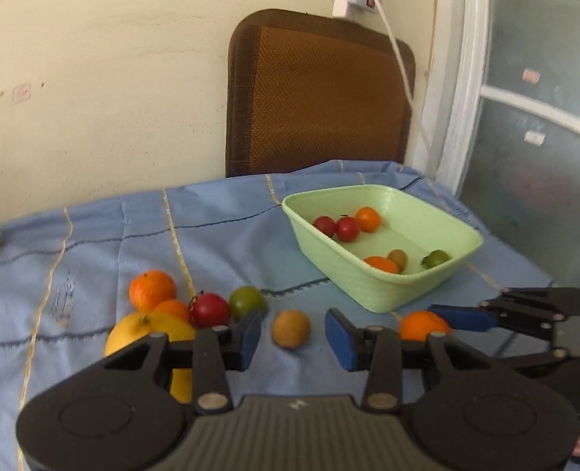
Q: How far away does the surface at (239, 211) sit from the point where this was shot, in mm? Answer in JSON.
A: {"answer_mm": 401}
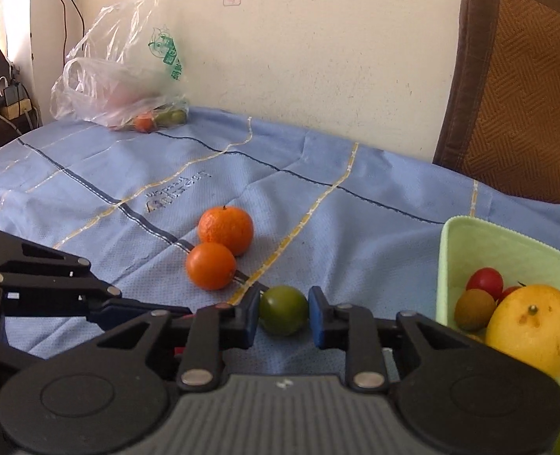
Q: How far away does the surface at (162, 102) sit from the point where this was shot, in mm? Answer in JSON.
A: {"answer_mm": 427}
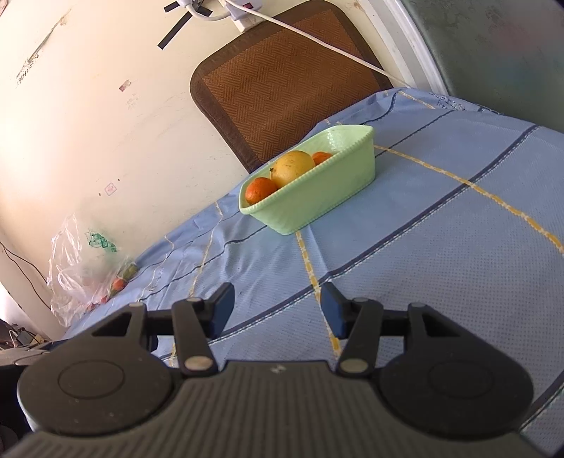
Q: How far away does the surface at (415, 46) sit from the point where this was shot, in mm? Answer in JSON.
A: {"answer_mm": 380}
